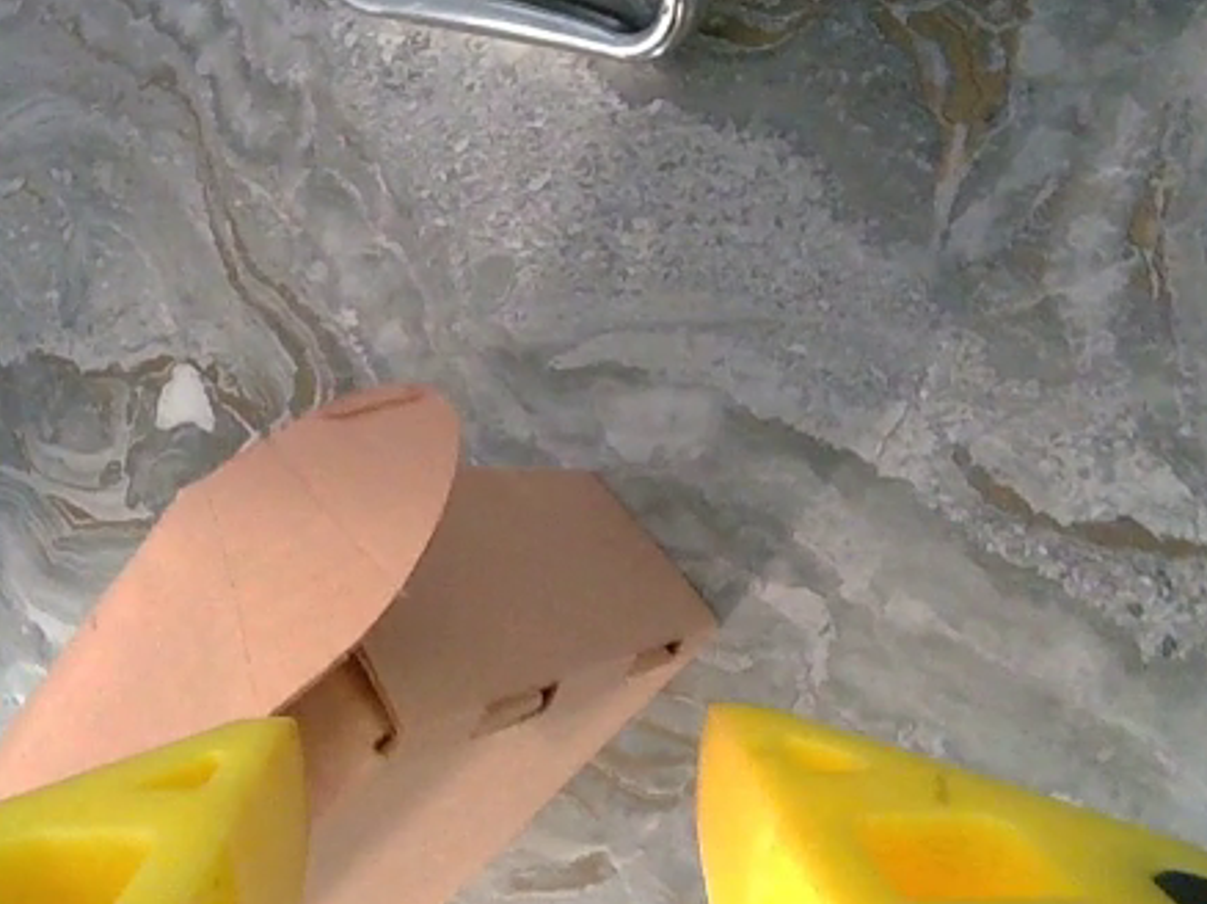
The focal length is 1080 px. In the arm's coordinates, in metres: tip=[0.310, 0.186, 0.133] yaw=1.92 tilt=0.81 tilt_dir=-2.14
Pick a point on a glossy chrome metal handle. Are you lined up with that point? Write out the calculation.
Glossy chrome metal handle: pixel (453, 4)
Spot straight below the gripper: (853, 643)
Offset right in the picture ≈ -0.073 m
Offset up in the picture ≈ 0.136 m
Picture right, in the arm's axes = (cos(yaw), sin(yaw)) = (cos(1.92), sin(1.92)) = (-0.342, 0.940)
Picture up, in the arm's axes = (-sin(yaw), cos(yaw)) = (-0.940, -0.342)
Move = offset right · picture right + offset up · picture up = -0.073 · (-0.342, 0.940) + 0.136 · (-0.940, -0.342) = (-0.103, -0.115) m
Goal = tip + move = (0.310, 0.186) + (-0.103, -0.115) = (0.207, 0.071) m
Length of the move = √((-0.103)² + (-0.115)²) = 0.154 m
Lined up (within 0.02 m)? 0.154 ≥ 0.02, so no
